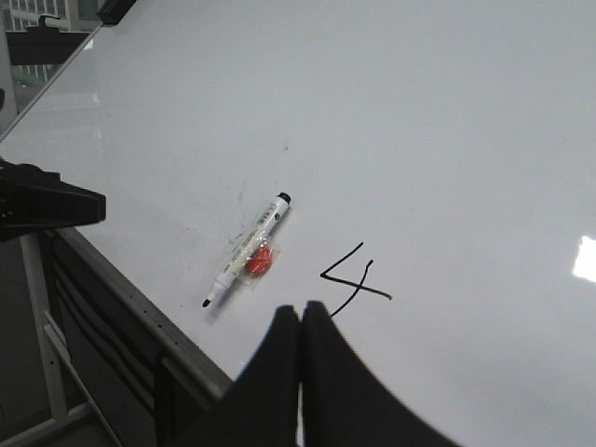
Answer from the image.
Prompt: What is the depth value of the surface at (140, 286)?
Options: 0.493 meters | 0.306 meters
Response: 0.493 meters

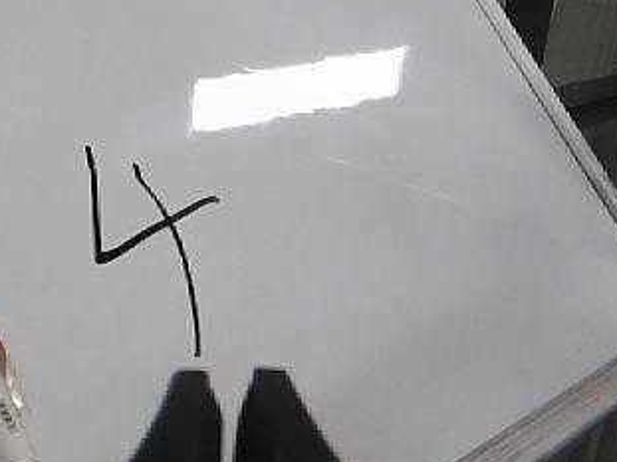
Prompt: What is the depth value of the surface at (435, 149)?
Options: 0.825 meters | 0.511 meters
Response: 0.511 meters

